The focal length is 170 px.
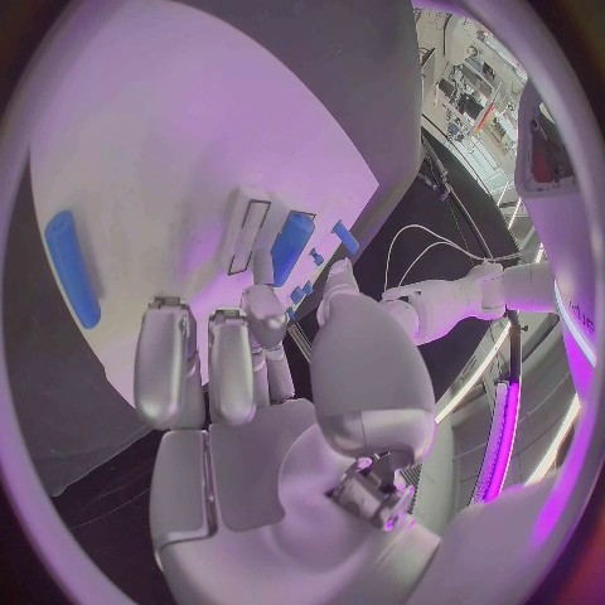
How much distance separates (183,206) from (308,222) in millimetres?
93

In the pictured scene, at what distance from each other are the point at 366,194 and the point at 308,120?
20.1cm

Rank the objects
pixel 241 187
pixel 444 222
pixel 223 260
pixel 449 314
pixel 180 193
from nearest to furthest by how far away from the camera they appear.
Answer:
pixel 180 193, pixel 241 187, pixel 223 260, pixel 449 314, pixel 444 222

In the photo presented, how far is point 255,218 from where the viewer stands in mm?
109

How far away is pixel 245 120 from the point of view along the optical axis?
0.07 m

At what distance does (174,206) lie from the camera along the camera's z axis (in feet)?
0.23

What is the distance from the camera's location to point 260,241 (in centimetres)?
12.8

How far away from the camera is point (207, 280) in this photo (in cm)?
12.9

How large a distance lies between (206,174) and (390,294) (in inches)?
14.94

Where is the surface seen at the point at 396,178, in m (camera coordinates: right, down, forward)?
(0.236, -0.233, 0.319)

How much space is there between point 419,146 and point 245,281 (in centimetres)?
46.8

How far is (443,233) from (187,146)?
79.2cm

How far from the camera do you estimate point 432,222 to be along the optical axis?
0.52 m

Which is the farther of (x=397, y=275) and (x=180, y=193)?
(x=397, y=275)

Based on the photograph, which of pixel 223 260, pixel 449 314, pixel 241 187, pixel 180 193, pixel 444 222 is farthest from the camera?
pixel 444 222

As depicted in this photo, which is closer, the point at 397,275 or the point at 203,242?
the point at 203,242

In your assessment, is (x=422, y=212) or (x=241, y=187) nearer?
(x=241, y=187)

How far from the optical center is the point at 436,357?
79.3 centimetres

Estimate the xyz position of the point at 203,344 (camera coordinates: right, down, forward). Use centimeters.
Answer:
(-11.2, 4.2, 18.6)

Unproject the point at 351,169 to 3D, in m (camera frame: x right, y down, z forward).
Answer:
(0.064, -0.123, 0.169)

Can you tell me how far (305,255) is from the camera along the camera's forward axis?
232 mm

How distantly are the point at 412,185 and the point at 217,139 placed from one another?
754mm

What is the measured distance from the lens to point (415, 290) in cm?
32.2
